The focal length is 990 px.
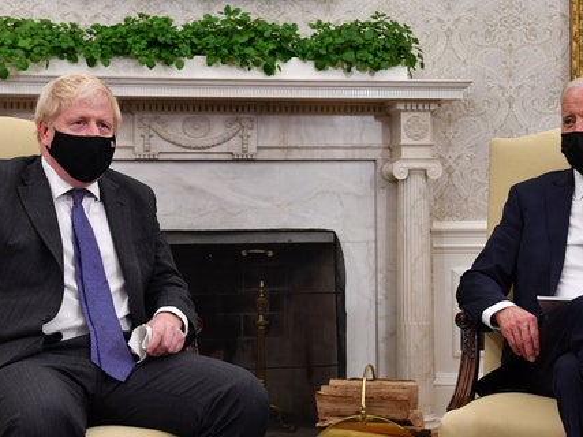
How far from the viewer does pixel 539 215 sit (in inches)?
116

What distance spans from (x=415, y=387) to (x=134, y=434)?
1.28 m

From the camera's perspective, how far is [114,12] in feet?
14.9

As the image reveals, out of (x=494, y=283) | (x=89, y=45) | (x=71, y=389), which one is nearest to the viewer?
(x=71, y=389)

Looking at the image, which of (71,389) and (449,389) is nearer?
(71,389)

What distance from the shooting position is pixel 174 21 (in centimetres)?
452

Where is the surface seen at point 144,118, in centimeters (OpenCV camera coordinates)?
(-66, -45, 439)

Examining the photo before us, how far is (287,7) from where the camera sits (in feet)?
15.3

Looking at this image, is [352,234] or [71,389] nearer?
[71,389]

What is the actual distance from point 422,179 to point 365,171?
30 cm

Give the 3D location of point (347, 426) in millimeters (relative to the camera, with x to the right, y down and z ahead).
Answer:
(173, 644, 3051)

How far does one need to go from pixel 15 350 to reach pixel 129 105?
2168 millimetres

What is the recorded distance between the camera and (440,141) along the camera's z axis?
4763 mm

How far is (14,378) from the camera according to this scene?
2.25 meters

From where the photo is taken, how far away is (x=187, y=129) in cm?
443

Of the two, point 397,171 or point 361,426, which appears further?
point 397,171

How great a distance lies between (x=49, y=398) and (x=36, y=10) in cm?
275

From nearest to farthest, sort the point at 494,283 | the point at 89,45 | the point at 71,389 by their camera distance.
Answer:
the point at 71,389 < the point at 494,283 < the point at 89,45

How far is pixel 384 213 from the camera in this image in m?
4.63

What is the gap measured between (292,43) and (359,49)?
11.6 inches

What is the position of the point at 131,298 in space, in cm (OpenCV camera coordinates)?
(-41, 21, 256)

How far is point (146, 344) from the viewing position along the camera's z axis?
2.45 m

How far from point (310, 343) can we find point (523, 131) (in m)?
1.48
